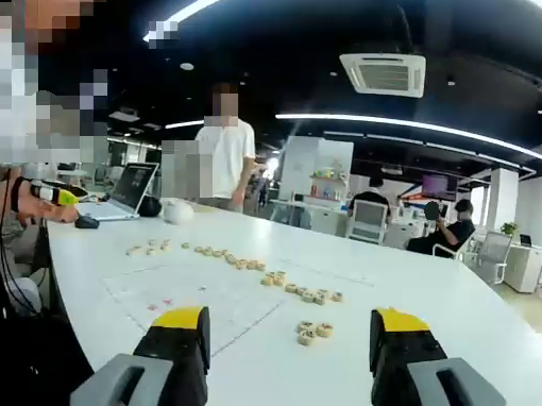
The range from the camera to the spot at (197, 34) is 2.09 m.
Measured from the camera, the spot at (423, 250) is 2.03 m away.
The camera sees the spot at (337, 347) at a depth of 0.27 m.
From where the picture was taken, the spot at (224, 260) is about 0.59 m away.
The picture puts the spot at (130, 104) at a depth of 4.45 m.
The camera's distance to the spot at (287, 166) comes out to 5.31 m.
